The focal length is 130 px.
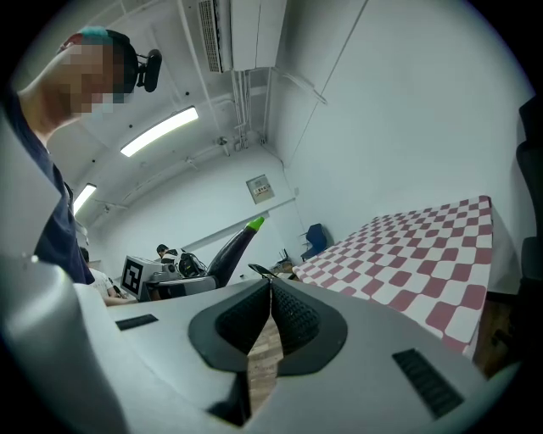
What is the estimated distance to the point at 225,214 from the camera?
2632mm

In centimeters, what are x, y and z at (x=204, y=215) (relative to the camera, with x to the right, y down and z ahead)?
(-145.5, -0.2, 259.3)

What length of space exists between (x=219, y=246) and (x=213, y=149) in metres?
2.103

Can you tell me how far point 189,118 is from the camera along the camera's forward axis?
129.9 centimetres

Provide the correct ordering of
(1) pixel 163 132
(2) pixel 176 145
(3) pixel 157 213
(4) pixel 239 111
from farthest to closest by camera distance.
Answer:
(3) pixel 157 213 > (2) pixel 176 145 > (4) pixel 239 111 > (1) pixel 163 132

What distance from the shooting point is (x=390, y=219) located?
2.726 feet

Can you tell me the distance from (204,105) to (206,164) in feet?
4.490

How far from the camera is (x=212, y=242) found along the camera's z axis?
2.596m

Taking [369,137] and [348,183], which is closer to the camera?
[369,137]

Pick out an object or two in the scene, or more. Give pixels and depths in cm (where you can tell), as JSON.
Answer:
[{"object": "table", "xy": [416, 250]}, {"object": "eggplant", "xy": [233, 248], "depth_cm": 20.3}]

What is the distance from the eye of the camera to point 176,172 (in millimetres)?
2495

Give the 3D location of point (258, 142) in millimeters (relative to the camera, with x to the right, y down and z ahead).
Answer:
(-333, -1776, 2859)

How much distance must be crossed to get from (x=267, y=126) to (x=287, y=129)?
687mm

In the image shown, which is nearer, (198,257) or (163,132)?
(163,132)

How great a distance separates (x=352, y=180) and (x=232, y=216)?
2258 mm

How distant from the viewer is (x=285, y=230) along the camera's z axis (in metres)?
2.747

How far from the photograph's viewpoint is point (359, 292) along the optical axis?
0.396 m

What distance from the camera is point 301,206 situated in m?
2.729
